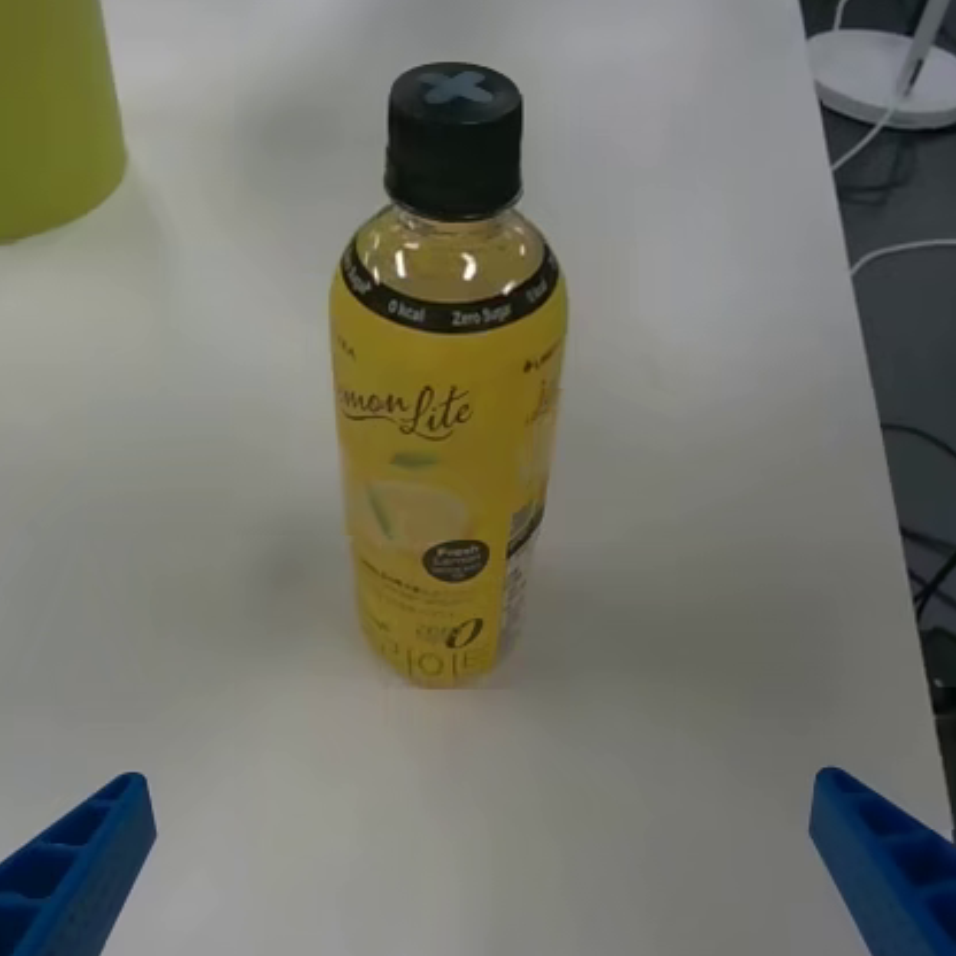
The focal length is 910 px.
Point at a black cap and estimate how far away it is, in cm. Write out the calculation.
Pixel: (446, 139)
Endpoints: (452, 63), (452, 219)
Size in the image = 219 − 63 = 156 px
Physical size ≈ 3.5 cm
Depth = focal length × physical size / size in the image = 910 × 3.5 / 156 = 20.4 cm
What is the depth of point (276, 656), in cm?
33.9
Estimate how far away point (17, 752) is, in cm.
31.0
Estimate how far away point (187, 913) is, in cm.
28.0
